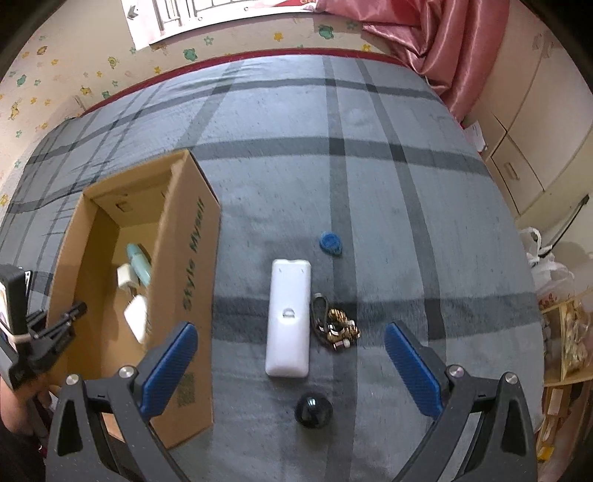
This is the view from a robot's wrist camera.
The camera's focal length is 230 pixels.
**Could you tell me the width of the white case near (287, 349)? Roughly is fine. Answer in a sentence.**
It's about 44 millimetres across.

**Please report the distance between the lens and the box near (178, 216). Roughly is fine. Tell me briefly.**
Depth: 195 millimetres.

**Length of the straight line joining the box near (178, 216) and the white case near (287, 349)? Roughly is fine. Answer in a sentence.**
I'd say 171 millimetres.

**For my depth test, please say which of the glossy black ball near (314, 410) and the white case near (287, 349) is the farther object. Answer in a sentence.**
That's the white case.

